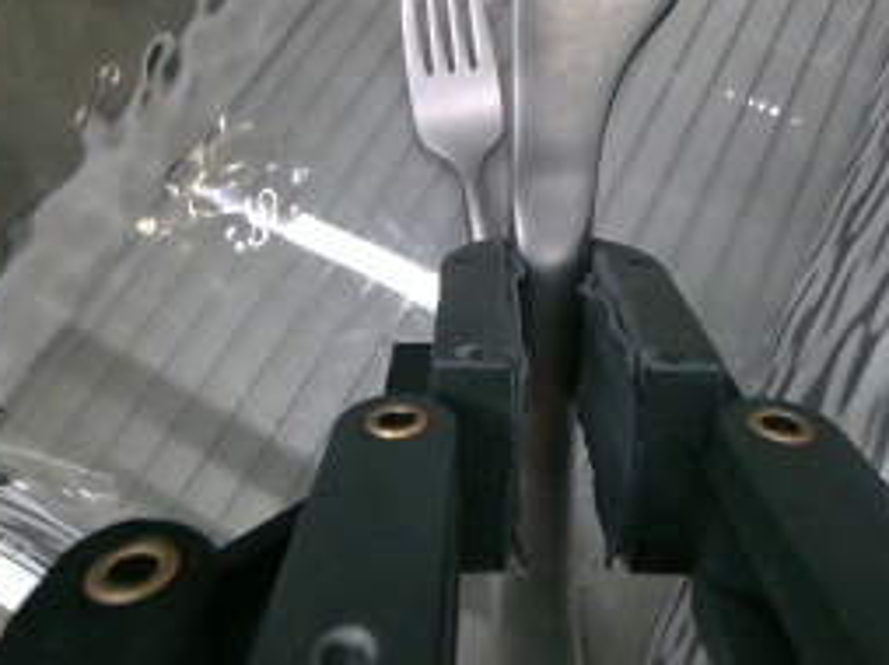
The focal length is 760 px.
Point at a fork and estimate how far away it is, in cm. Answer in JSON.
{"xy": [449, 78], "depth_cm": 20.2}
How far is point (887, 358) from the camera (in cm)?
10.2
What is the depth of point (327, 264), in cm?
18.3
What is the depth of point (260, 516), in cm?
16.2
